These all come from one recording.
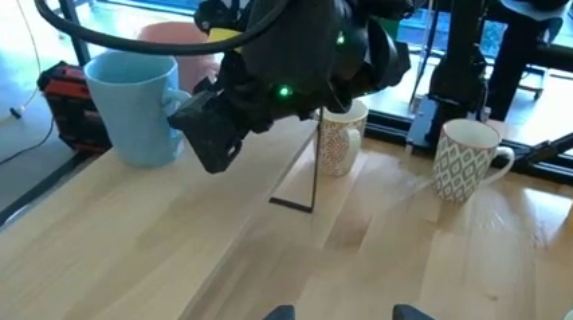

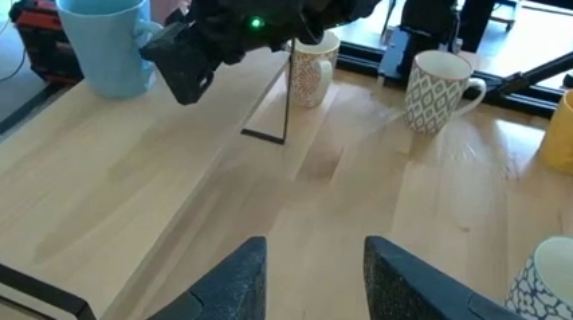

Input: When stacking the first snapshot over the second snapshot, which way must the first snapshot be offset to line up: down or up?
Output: up
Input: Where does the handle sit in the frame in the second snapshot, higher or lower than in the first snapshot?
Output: higher
